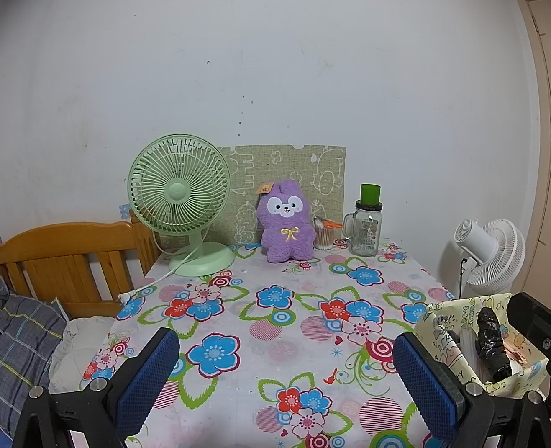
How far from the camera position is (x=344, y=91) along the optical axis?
65.3 centimetres

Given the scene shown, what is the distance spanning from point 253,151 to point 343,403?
62.2cm

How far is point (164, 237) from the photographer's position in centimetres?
73.5

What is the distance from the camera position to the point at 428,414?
5.6 centimetres

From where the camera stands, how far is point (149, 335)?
374 millimetres

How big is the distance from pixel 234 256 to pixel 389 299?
39.9cm

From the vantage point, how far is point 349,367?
1.012 feet

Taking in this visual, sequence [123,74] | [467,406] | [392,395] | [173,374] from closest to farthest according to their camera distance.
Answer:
[467,406] → [392,395] → [173,374] → [123,74]

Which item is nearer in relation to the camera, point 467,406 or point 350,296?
point 467,406

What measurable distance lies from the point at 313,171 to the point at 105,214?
0.649m

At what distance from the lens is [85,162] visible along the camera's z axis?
62.8cm

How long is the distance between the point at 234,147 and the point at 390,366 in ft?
2.050

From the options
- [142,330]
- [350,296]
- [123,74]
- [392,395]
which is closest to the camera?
[392,395]

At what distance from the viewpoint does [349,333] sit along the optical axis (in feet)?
1.238

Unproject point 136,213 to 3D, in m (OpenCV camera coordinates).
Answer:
(-0.293, -0.030, 0.487)

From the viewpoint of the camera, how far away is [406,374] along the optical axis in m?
0.077

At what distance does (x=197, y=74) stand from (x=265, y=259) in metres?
0.547

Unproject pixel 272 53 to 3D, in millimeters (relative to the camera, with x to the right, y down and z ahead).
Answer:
(-13, -478, 605)

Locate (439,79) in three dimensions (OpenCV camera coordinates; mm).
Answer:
(537, -513, 641)

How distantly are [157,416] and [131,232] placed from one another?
563 mm

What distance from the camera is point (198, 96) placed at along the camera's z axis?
2.048 feet

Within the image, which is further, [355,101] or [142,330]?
[355,101]

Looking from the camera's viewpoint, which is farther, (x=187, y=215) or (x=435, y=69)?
(x=435, y=69)
